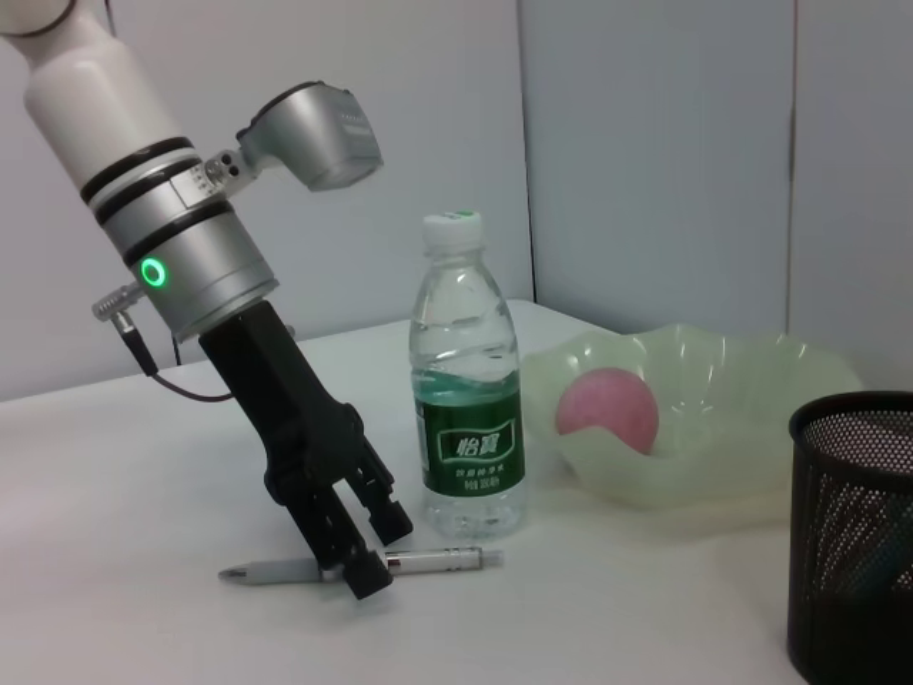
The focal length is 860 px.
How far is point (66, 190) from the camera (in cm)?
80.0
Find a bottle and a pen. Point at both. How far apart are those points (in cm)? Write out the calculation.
Bottle: pixel (467, 393), depth ≈ 45.6 cm
Pen: pixel (444, 561), depth ≈ 45.4 cm
Offset in the image plane ≈ 8.9 cm
Depth offset = 45.6 − 45.4 = 0.2 cm
Straight-line distance = √(offset in the image plane² + depth offset²) = √(8.9² + 0.2²) = 8.9 cm
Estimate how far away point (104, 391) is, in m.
0.800
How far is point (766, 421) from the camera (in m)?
0.582
